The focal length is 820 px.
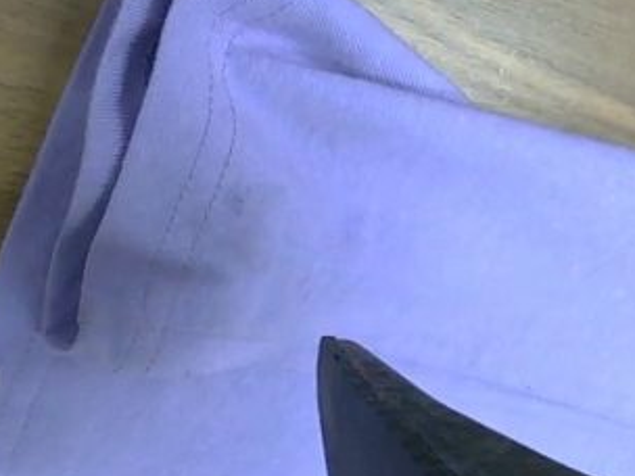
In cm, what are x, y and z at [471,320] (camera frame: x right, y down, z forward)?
(3.8, 2.1, 21.4)

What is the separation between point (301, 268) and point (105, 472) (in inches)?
2.64

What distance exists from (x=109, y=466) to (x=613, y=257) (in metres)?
0.14

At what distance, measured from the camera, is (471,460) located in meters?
0.09

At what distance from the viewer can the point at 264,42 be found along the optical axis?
165 mm

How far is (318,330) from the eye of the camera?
0.650 feet

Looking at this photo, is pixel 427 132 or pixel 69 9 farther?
pixel 427 132

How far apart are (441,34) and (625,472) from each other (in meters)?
0.15

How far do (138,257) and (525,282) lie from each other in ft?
0.33

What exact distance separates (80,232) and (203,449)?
6.5 cm

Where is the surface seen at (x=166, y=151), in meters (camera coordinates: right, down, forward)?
(-0.031, -0.018, 0.164)

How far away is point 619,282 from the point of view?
227 mm

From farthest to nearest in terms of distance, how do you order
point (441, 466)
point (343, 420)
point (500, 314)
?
point (500, 314) > point (343, 420) > point (441, 466)

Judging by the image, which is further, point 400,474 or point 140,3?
point 140,3

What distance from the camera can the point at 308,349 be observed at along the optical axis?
199 millimetres

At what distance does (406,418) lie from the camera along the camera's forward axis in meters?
0.11

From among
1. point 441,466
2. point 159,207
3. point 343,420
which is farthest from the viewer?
point 159,207

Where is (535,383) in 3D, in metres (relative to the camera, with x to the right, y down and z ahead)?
(0.058, 0.039, 0.230)

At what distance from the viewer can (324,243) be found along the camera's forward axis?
0.627 feet

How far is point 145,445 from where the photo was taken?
19.0 centimetres

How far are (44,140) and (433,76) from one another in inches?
3.36

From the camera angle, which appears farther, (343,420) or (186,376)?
(186,376)

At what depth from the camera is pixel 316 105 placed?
17.6 cm
